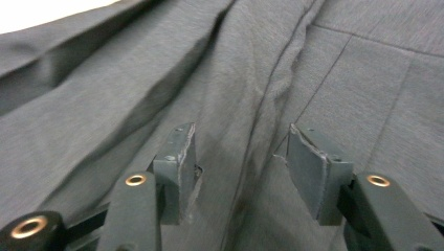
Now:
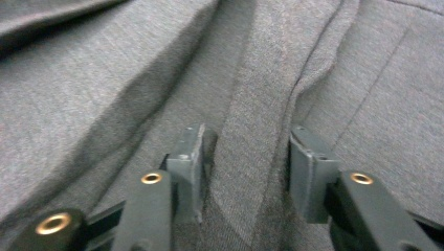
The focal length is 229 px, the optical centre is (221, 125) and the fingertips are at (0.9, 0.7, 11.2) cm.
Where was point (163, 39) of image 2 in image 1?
[173, 58]
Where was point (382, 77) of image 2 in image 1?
[325, 82]
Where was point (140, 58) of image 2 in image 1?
[158, 70]
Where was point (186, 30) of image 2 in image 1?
[189, 53]
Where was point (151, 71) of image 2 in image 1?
[165, 79]
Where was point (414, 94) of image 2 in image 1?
[346, 92]
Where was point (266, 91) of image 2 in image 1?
[241, 93]
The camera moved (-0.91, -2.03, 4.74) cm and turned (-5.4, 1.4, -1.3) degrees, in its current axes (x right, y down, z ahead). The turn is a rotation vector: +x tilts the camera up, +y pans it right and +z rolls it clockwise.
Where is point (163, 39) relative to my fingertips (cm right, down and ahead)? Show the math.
In image 1: (173, 58)
Lens distortion: small
With the camera's turn undone = (173, 58) rotated by (5.4, -1.4, 1.3) degrees = (167, 32)
Shift in y = 32 - 39 = -7 px, too small to triangulate
Estimated depth ≈ 11.7 cm
Right of the camera = (x - centre x) × depth / focal length = (163 - 221) × 11.7 / 229 = -3.0 cm
Down from the camera = (y - centre y) × depth / focal length = (39 - 125) × 11.7 / 229 = -4.4 cm
Offset = (right, down, depth) - fingertips = (-3.0, -4.4, 11.7) - (0.9, 0.7, 11.2) = (-3.9, -5.1, 0.5) cm
Is that point where the fingertips would close? no
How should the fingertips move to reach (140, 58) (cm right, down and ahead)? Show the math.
In image 1: (158, 70)
Lens distortion: small, but the shift is too small to rely on once the turn is undone
Estimated depth ≈ 11.2 cm
Right of the camera = (x - centre x) × depth / focal length = (140 - 221) × 11.2 / 229 = -4.0 cm
Down from the camera = (y - centre y) × depth / focal length = (58 - 125) × 11.2 / 229 = -3.3 cm
Offset = (right, down, depth) - fingertips = (-4.0, -3.3, 11.2) - (0.9, 0.7, 11.2) = (-4.9, -4.0, 0.0) cm
Is that point where the fingertips would close? no
